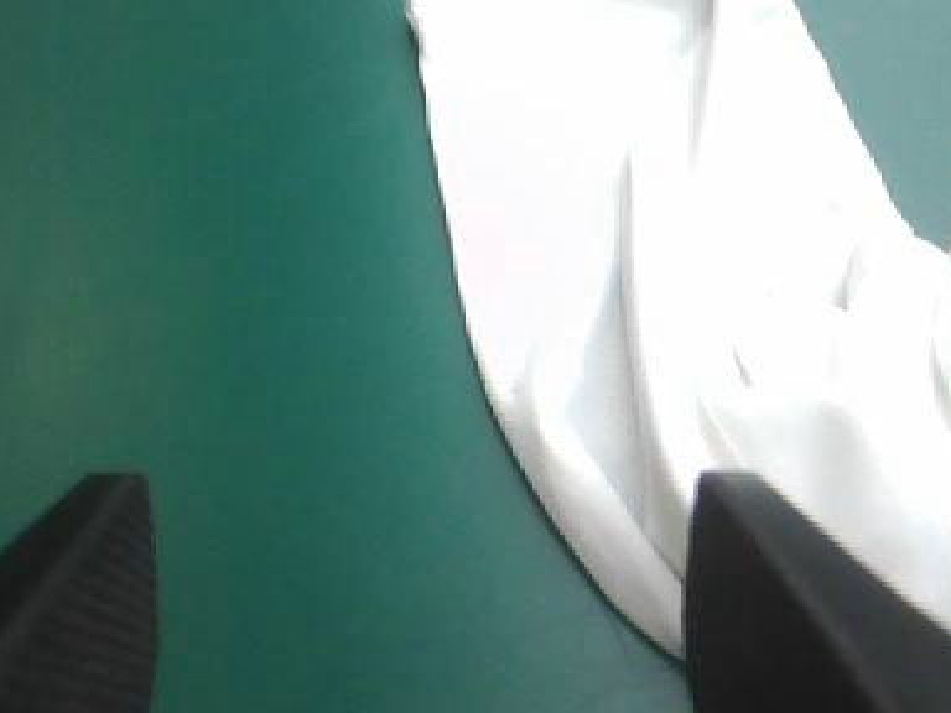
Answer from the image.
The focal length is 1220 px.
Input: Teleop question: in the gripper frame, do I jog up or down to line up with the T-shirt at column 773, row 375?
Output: down
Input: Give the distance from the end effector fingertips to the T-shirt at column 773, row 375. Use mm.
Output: 240 mm
